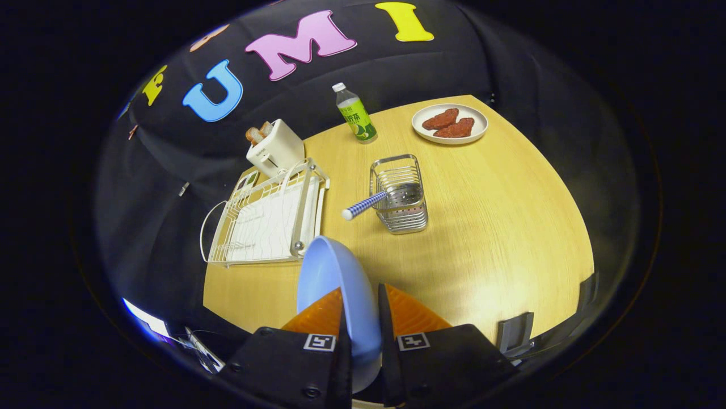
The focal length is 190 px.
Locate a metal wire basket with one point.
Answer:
(400, 193)

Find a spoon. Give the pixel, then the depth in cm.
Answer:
[365,206], 21.4 cm

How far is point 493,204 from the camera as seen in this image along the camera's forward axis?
264 mm

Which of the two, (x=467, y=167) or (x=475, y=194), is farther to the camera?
(x=467, y=167)

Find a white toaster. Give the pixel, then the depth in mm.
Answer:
(274, 149), 444 mm

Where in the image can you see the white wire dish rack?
(267, 218)

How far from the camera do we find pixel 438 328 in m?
0.07

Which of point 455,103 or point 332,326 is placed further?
point 455,103

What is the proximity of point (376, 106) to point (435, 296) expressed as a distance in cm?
74.3

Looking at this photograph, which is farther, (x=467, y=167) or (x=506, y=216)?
(x=467, y=167)

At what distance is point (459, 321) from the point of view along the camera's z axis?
19.3cm

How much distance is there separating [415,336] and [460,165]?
0.36m

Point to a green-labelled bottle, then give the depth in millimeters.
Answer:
(355, 114), 404 millimeters

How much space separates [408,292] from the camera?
25.2cm

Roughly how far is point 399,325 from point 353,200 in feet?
1.11

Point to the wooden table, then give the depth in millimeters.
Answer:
(499,228), 240 millimeters

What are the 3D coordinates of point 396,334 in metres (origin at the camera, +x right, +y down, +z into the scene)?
(0.015, 0.070, 0.073)

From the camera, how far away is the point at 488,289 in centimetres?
20.1

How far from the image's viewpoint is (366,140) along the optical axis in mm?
483

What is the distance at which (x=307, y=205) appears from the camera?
427mm

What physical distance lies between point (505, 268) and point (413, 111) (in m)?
0.58

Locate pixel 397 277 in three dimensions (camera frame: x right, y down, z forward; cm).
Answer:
(4.7, 11.7, 27.3)

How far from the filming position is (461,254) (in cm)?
24.9
